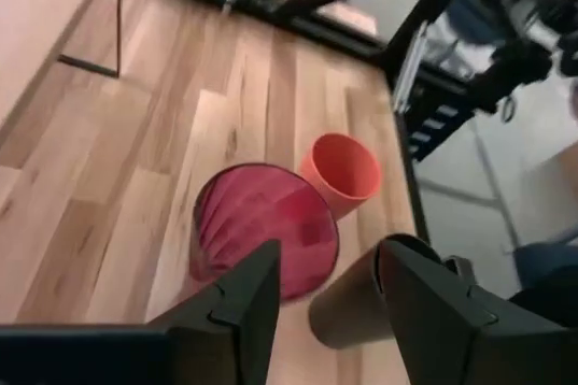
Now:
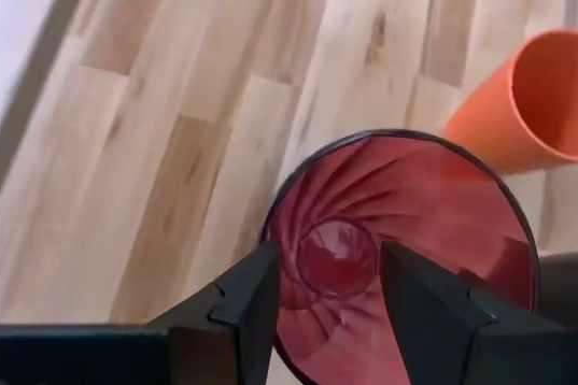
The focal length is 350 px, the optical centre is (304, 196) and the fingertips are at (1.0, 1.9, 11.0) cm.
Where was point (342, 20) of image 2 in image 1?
[206, 133]
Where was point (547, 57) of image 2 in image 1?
[329, 147]
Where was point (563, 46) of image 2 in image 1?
[336, 141]
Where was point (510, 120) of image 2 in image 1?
[319, 183]
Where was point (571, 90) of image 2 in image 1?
[349, 165]
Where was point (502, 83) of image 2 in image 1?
[307, 160]
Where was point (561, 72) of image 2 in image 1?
[340, 155]
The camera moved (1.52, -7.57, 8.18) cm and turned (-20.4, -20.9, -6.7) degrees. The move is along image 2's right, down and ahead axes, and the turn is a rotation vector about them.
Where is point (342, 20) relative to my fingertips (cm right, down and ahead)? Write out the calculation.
Match in image 1: (206, 133)
Lens distortion: small
Corrected for the turn = (206, 133) rotated by (20.4, 20.9, 6.7) degrees = (350, -12)
Shift in y = -12 - 20 = -32 px
Pixels from centre = -12 - 196 = -208 px
Depth = (focal length × move down - pixels from centre × move ahead) / shift = (350 × (-7.57) - (-208) × 8.18) / (-32) = (-2649.5 - (-1701.44)) / (-32) = -948.06 / (-32) = 29.6 cm
Right of the camera ≈ 3.2 cm
Down from the camera ≈ -15.0 cm
From the fingertips = (right, down, depth) - fingertips = (3.2, -15.0, 29.6) - (1.0, 1.9, 11.0) = (2.2, -16.9, 18.6) cm
Is that point where the fingertips would close? no
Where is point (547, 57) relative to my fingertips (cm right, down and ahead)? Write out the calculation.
Match in image 1: (329, 147)
Lens distortion: small
Corrected for the turn = (329, 147) rotated by (20.4, 20.9, 6.7) degrees = (498, 5)
Shift in y = 5 - 57 = -52 px
Pixels from centre = 5 - 196 = -191 px
Depth = (focal length × move down - pixels from centre × move ahead) / shift = (350 × (-7.57) - (-191) × 8.18) / (-52) = (-2649.5 - (-1562.38)) / (-52) = -1087.12 / (-52) = 20.9 cm
Right of the camera ≈ 14.7 cm
Down from the camera ≈ -8.5 cm
From the fingertips = (right, down, depth) - fingertips = (14.7, -8.5, 20.9) - (1.0, 1.9, 11.0) = (13.7, -10.4, 9.9) cm
Is that point where the fingertips would close? no
